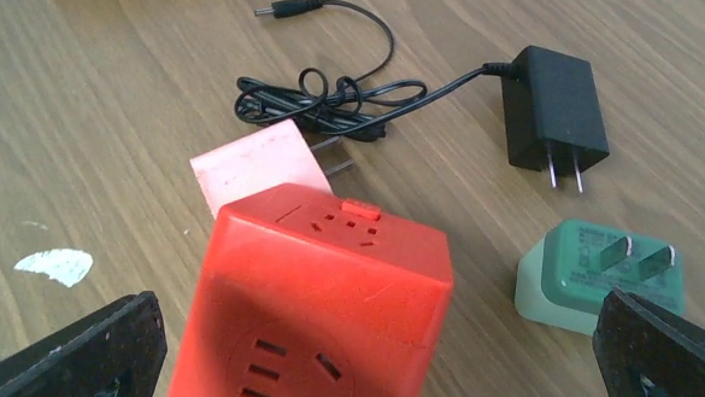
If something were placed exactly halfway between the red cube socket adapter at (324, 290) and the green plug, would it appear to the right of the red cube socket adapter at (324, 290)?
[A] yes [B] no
A
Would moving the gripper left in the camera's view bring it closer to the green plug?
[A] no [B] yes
A
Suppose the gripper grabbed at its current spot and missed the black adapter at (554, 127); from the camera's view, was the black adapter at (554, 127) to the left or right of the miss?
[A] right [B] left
A
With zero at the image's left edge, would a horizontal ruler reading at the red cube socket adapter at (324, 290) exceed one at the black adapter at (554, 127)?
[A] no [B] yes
A
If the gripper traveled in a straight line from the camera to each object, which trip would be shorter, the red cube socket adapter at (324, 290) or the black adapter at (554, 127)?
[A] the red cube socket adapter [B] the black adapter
A
